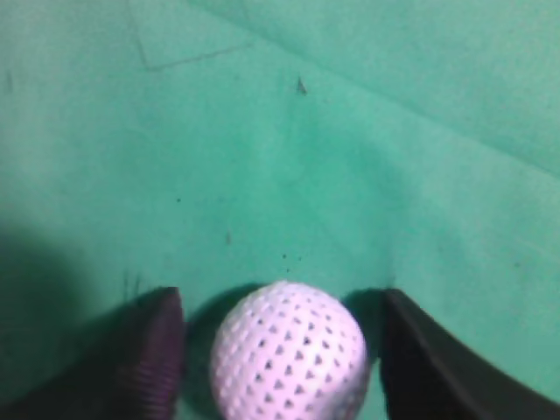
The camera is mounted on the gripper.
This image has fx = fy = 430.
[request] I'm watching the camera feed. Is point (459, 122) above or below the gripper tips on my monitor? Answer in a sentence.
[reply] In the image, point (459, 122) is above the gripper tips.
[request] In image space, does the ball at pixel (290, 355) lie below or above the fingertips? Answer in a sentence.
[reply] The ball at pixel (290, 355) appears below the fingertips in the shot.
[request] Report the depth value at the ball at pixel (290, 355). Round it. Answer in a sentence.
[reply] By my estimate, the ball at pixel (290, 355) is 10 cm from the camera.
